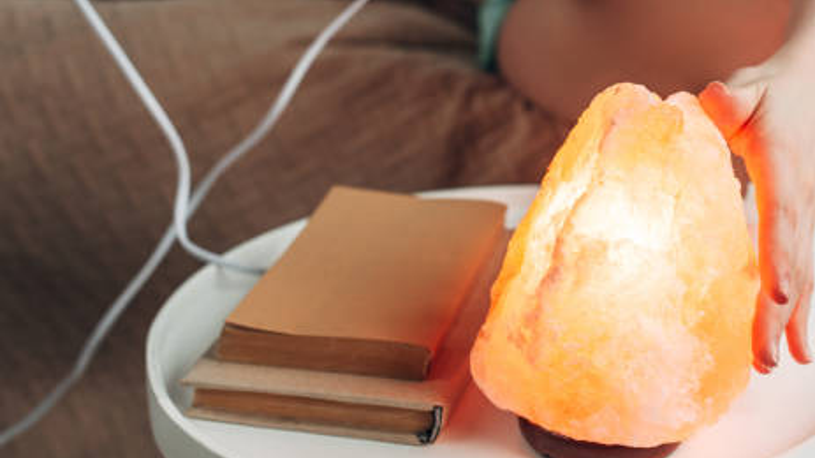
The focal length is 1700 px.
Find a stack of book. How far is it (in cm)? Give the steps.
Position in the image: (358, 321)
Edges: (192, 416), (502, 222)
Size in pixels = sqrt((502 - 192)^2 + (416 - 222)^2) = 366 px
Physical size: about 20.6 cm
Distance from the camera = focal length * physical size / size in pixels = 1700 * 20.6 / 366 = 95.7 cm
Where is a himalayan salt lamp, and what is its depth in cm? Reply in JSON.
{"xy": [624, 286], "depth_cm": 85.4}
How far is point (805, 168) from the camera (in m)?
0.94
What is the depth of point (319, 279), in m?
1.00
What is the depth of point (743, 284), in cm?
87.8
